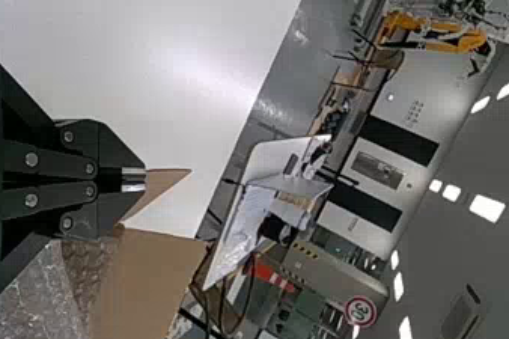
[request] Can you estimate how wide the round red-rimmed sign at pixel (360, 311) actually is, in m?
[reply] Approx. 0.44m.
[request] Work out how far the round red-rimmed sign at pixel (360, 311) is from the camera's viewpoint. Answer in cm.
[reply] Approx. 469cm.
